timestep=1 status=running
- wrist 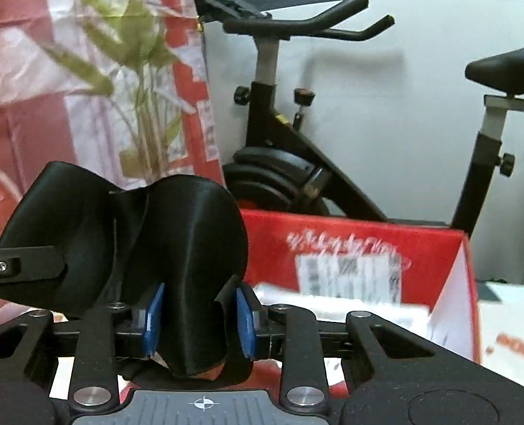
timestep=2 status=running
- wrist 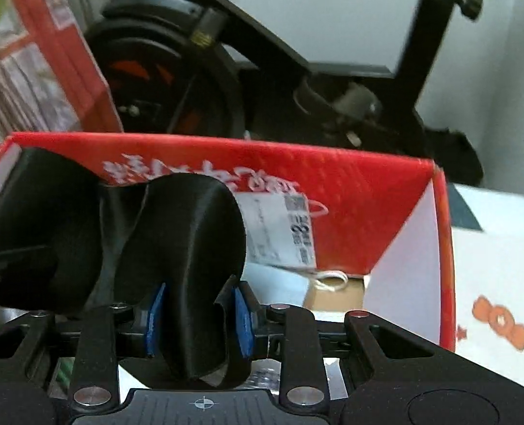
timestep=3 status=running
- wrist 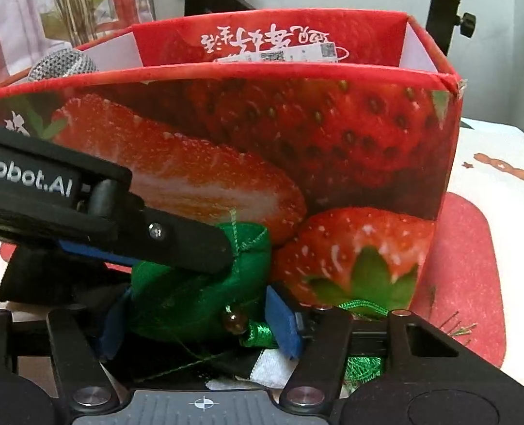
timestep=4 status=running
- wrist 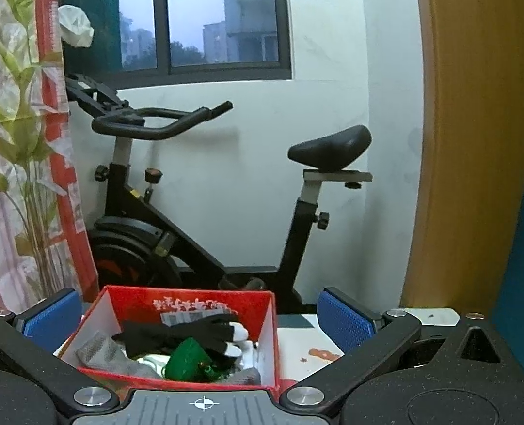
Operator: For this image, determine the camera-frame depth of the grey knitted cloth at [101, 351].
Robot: The camera is 46.2cm from the grey knitted cloth at [101, 351].
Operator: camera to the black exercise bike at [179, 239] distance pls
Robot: Maybe 111.9cm.
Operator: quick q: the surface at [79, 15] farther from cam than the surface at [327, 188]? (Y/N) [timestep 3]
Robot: Y
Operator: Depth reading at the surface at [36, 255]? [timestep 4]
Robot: Estimated at 74.4cm.
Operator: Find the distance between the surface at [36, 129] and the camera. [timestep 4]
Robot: 73.2cm from the camera.
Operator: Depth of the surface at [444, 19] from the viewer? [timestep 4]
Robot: Depth: 56.9cm.
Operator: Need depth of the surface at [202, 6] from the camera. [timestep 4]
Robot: About 126.8cm from the camera.
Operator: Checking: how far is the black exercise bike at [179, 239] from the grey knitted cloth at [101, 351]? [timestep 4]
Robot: Best guess: 66.8cm.
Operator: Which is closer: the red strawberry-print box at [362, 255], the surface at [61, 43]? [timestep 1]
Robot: The red strawberry-print box at [362, 255] is the nearer one.
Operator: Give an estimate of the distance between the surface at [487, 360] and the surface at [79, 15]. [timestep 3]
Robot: 75.0cm or so.
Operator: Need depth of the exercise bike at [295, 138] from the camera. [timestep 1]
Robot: About 91.7cm from the camera.
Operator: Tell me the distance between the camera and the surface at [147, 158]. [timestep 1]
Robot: I'd estimate 68.5cm.
